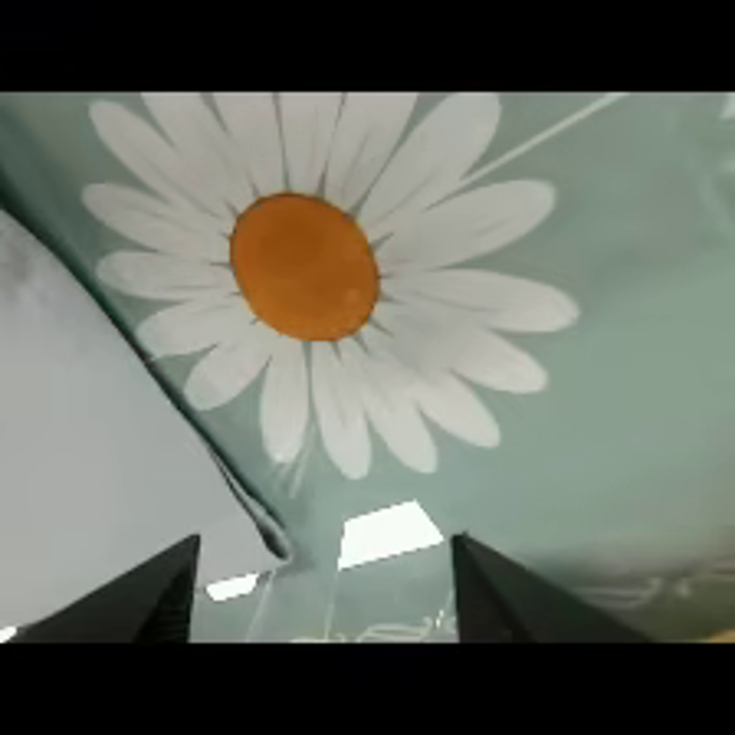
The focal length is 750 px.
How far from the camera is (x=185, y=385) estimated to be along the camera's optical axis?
0.708 ft

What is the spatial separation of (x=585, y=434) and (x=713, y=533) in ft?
0.13

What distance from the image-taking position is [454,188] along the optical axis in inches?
6.26

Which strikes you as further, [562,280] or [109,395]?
[109,395]

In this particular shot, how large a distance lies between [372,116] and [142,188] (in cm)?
6.2

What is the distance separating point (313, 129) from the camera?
0.16m

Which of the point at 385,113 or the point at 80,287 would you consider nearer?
the point at 385,113

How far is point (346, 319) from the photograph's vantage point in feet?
0.60

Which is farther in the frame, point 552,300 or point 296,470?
point 296,470

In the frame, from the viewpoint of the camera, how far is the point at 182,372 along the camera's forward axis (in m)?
0.21

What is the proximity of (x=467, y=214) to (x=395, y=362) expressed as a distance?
0.04 m

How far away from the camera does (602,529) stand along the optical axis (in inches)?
7.46

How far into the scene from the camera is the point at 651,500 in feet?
0.59

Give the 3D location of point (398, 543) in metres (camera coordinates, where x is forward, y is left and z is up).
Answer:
(0.218, -0.023, -0.039)

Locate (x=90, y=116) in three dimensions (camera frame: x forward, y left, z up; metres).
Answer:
(0.181, 0.055, 0.071)

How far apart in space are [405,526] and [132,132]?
0.13 meters

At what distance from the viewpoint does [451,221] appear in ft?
0.53

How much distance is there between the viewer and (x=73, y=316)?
0.713 ft

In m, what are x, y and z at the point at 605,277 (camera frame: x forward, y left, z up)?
(0.157, -0.060, 0.028)

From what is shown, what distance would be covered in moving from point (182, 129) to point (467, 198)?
0.223 ft

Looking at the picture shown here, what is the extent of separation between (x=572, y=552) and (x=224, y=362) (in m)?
0.10
